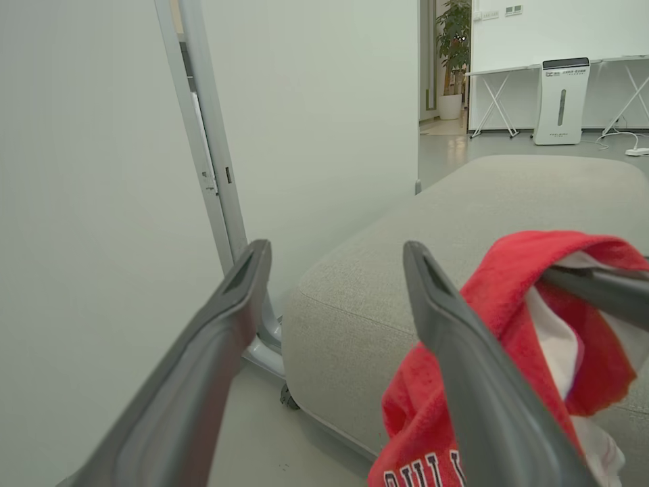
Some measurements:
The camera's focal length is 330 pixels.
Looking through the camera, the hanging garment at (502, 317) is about 12.4 centimetres away.
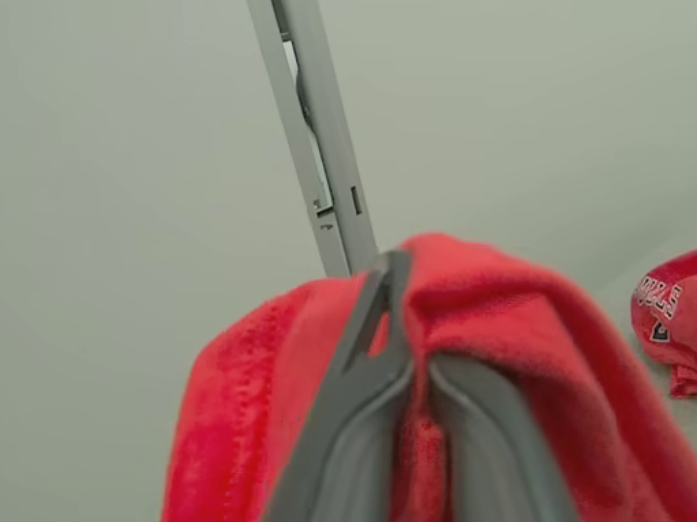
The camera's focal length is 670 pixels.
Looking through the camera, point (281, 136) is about 73.3 centimetres away.
